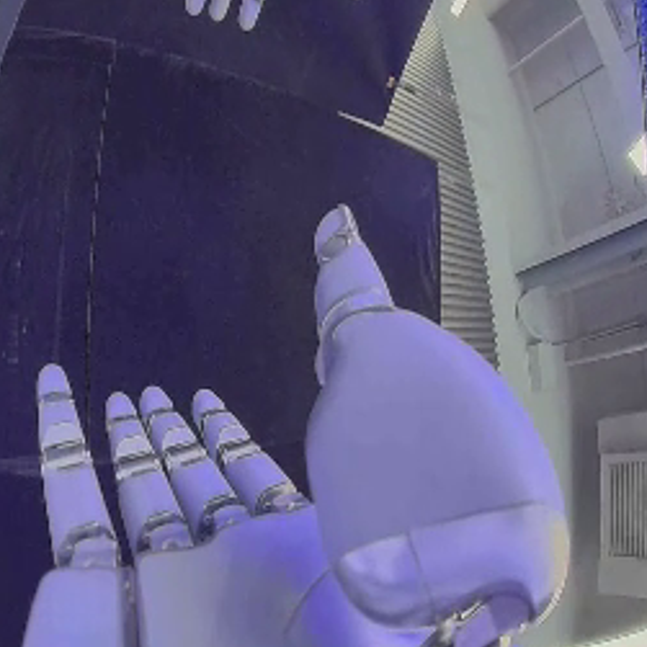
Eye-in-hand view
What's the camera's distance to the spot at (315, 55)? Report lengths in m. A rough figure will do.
I'd estimate 1.04m.
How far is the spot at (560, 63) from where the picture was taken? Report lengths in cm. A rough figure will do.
Somewhere near 196cm.
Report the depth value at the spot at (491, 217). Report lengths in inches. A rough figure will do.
It's 64in away.
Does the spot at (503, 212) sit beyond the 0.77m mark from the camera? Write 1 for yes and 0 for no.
1
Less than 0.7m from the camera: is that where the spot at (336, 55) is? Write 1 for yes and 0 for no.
0
